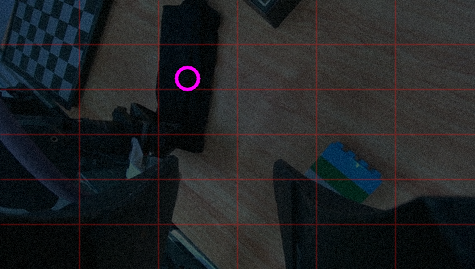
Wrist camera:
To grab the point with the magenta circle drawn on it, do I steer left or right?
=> left
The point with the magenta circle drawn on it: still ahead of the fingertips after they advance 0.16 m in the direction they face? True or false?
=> true
